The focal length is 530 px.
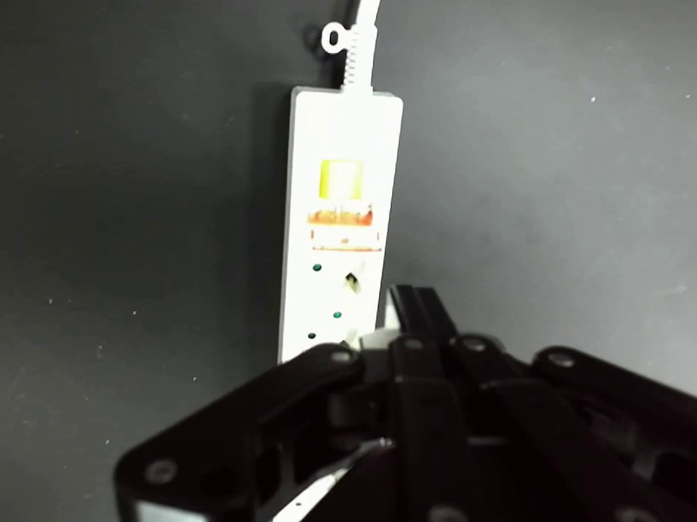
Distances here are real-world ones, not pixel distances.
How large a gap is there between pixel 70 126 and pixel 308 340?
0.165 metres

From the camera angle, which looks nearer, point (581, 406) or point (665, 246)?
point (581, 406)

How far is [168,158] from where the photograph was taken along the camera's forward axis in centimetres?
27.4

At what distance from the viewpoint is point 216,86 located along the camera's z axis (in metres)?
0.264

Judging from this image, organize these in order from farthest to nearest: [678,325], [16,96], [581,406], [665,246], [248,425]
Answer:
1. [678,325]
2. [665,246]
3. [16,96]
4. [581,406]
5. [248,425]

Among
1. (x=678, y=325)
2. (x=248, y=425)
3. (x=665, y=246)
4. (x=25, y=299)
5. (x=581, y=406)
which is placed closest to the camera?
(x=248, y=425)

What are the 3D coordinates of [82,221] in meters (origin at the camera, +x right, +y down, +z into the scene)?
(-0.143, -0.021, 0.279)

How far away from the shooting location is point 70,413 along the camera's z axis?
322 millimetres

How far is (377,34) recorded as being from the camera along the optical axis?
0.877ft

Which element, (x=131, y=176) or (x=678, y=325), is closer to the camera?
(x=131, y=176)

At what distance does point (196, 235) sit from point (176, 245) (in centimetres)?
1.2

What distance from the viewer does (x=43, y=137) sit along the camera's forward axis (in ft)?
0.854

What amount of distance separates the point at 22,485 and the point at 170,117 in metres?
0.261

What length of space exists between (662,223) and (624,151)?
0.057 metres

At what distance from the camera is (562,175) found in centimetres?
31.3

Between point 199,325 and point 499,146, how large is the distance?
0.200 meters

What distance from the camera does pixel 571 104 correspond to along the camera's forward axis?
297 mm

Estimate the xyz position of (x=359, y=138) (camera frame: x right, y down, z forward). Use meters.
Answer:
(0.005, -0.057, 0.247)

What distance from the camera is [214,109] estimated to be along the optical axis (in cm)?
26.8

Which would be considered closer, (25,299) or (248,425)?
(248,425)

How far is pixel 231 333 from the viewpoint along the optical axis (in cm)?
31.8

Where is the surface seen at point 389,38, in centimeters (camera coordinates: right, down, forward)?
(2.0, -11.2, 26.9)
